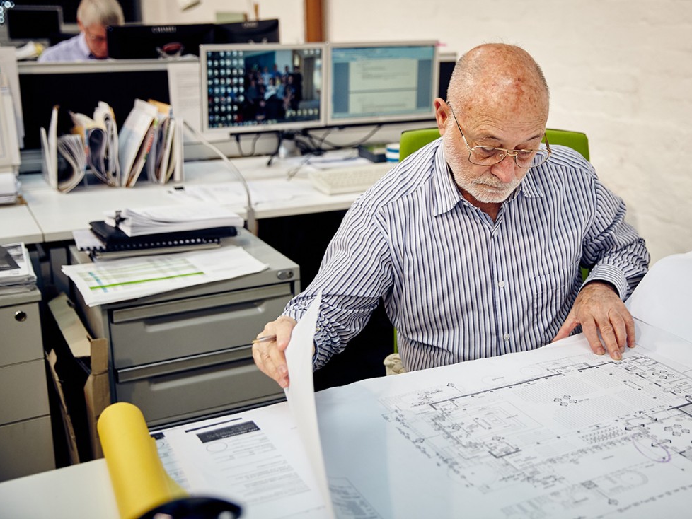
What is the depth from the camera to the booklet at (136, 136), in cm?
257.0
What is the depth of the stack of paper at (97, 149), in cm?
254.7
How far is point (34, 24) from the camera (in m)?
5.34
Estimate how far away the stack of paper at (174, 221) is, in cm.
198.1
